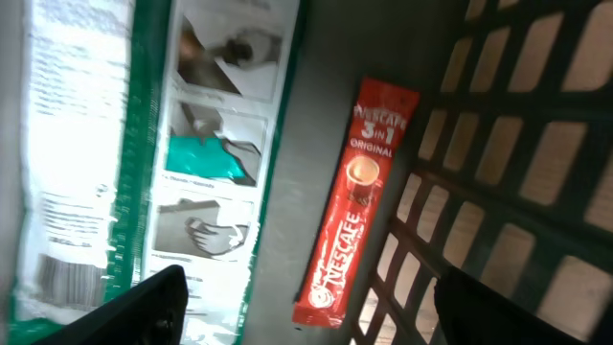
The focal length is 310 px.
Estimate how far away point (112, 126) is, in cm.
16.5
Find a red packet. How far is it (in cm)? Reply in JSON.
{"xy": [384, 109], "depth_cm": 17.7}
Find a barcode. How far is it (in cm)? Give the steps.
Pixel: (71, 282)
Opposite edges: (37, 277), (104, 291)
Span in pixels = sqrt((104 - 37)**2 + (291 - 277)**2) = 68 px
Real span ~ 3.9 cm
Depth = focal length * real span / span in pixels = 310 * 3.9 / 68 = 17.8 cm
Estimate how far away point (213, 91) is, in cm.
16.5
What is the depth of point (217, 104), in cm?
16.7
